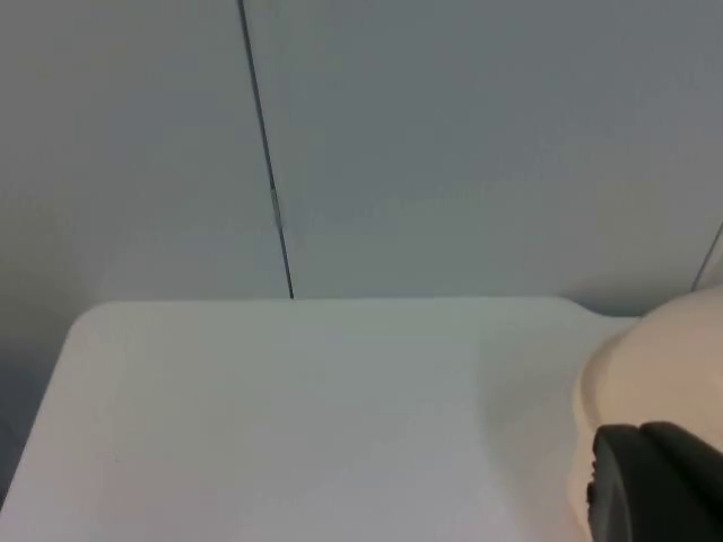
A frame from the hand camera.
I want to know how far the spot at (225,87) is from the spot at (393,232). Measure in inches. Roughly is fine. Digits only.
8
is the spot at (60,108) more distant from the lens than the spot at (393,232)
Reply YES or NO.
NO
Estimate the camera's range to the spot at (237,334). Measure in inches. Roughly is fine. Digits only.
27
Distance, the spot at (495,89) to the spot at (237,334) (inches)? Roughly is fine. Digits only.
13
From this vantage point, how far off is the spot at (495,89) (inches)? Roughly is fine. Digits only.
21
